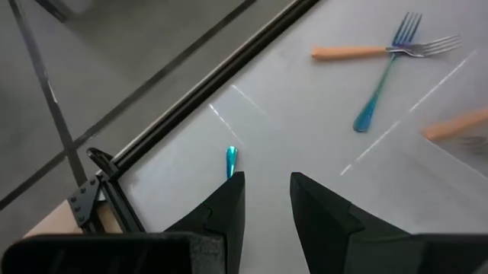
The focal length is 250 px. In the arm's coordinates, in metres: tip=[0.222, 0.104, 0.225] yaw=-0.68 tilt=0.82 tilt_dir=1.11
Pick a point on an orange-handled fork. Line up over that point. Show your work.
Orange-handled fork: pixel (381, 49)
Spot straight below the gripper: (297, 230)
Gap right in the picture ~ 0.152 m
Gap up in the picture ~ 0.257 m
Picture right, in the arm's axes = (cos(yaw), sin(yaw)) = (cos(-0.68), sin(-0.68)) = (0.778, -0.629)
Picture up, in the arm's axes = (-sin(yaw), cos(yaw)) = (0.629, 0.778)
Move = gap right * picture right + gap up * picture up = 0.152 * (0.778, -0.629) + 0.257 * (0.629, 0.778) = (0.280, 0.104) m
Target = tip + move = (0.222, 0.104) + (0.280, 0.104) = (0.502, 0.208) m
Distance to move = sqrt(0.280**2 + 0.104**2) = 0.299 m
Lined up before moving (within 0.02 m)? 0.299 >= 0.02, so no
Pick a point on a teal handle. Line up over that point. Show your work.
Teal handle: pixel (231, 159)
Spot straight below the gripper: (297, 230)
Gap right in the picture ~ -0.088 m
Gap up in the picture ~ 0.102 m
Picture right, in the arm's axes = (cos(yaw), sin(yaw)) = (cos(-0.68), sin(-0.68)) = (0.778, -0.629)
Picture up, in the arm's axes = (-sin(yaw), cos(yaw)) = (0.629, 0.778)
Move = gap right * picture right + gap up * picture up = -0.088 * (0.778, -0.629) + 0.102 * (0.629, 0.778) = (-0.004, 0.135) m
Target = tip + move = (0.222, 0.104) + (-0.004, 0.135) = (0.218, 0.239) m
Distance to move = sqrt((-0.004)**2 + 0.135**2) = 0.135 m
Lined up before moving (within 0.02 m)? 0.135 >= 0.02, so no
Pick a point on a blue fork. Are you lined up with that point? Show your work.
Blue fork: pixel (386, 74)
Spot straight below the gripper: (297, 230)
Gap right in the picture ~ 0.150 m
Gap up in the picture ~ 0.212 m
Picture right, in the arm's axes = (cos(yaw), sin(yaw)) = (cos(-0.68), sin(-0.68)) = (0.778, -0.629)
Picture up, in the arm's axes = (-sin(yaw), cos(yaw)) = (0.629, 0.778)
Move = gap right * picture right + gap up * picture up = 0.150 * (0.778, -0.629) + 0.212 * (0.629, 0.778) = (0.250, 0.071) m
Target = tip + move = (0.222, 0.104) + (0.250, 0.071) = (0.472, 0.175) m
Distance to move = sqrt(0.250**2 + 0.071**2) = 0.260 m
Lined up (within 0.02 m)? 0.260 >= 0.02, so no
